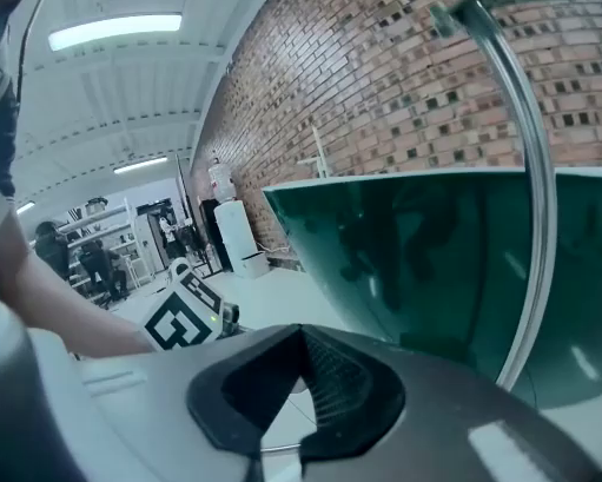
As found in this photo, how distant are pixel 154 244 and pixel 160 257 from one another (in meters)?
0.435

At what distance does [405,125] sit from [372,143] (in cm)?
18.2

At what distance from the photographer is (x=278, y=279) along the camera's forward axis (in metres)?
1.593

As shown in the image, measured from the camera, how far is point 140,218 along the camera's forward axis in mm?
4140

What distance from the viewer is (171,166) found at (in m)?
3.993

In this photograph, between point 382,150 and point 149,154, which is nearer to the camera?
point 382,150

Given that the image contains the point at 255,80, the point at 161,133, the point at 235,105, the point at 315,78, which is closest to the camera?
the point at 315,78

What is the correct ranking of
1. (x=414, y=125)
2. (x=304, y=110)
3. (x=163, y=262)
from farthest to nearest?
(x=163, y=262) > (x=304, y=110) > (x=414, y=125)

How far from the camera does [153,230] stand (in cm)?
442.9

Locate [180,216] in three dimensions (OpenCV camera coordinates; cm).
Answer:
(-339.7, -69.9, 447.0)

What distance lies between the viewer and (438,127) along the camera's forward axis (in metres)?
0.544

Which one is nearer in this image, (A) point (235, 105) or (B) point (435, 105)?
(B) point (435, 105)

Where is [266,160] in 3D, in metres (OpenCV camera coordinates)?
(-0.304, -0.713, 1.492)

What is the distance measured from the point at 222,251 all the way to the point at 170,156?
356.0 centimetres

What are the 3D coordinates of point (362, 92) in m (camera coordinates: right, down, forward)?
(0.304, -0.738, 0.709)

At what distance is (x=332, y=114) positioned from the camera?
0.881 m

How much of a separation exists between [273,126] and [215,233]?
158.2 centimetres

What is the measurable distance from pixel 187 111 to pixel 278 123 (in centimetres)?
273.7

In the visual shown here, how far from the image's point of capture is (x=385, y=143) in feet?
2.425

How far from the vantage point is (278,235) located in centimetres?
175.6

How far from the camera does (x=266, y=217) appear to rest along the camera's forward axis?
5.988ft

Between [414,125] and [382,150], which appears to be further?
[382,150]

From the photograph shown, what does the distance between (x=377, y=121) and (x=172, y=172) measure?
17.302ft
